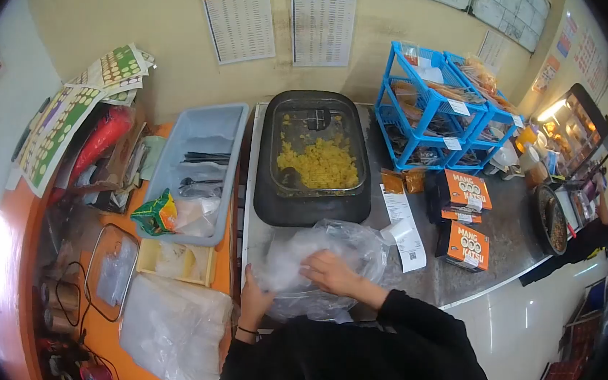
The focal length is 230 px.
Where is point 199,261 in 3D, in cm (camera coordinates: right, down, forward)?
(-27.0, 18.7, 51.6)

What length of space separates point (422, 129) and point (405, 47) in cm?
29.0

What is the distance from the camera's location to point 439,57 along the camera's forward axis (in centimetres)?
55.4

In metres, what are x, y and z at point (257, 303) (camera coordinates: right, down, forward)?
(-0.093, 0.231, 0.407)

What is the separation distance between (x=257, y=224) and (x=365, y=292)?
1.126ft

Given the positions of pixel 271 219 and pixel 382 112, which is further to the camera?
pixel 382 112

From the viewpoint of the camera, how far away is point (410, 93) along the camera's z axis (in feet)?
1.944

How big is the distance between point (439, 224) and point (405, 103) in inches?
14.87

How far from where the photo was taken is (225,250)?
570 mm

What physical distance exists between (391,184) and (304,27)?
1.936 feet

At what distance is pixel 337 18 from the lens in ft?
1.889

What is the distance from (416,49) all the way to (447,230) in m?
0.567

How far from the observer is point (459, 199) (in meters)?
0.506

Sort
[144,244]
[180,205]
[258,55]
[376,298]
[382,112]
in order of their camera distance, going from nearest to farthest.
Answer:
[376,298] → [144,244] → [180,205] → [258,55] → [382,112]

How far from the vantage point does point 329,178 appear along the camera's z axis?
639 mm

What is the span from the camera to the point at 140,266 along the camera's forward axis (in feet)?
1.524

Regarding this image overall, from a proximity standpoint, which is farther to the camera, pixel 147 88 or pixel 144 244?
pixel 147 88

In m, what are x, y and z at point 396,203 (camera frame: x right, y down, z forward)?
(0.279, 0.042, 0.635)

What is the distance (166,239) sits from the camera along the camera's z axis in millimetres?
501

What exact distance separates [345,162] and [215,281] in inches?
19.63

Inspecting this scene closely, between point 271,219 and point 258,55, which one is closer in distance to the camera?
point 271,219

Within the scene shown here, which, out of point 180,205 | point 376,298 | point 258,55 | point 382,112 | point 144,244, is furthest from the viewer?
point 382,112

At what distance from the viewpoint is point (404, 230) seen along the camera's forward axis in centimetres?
58.5
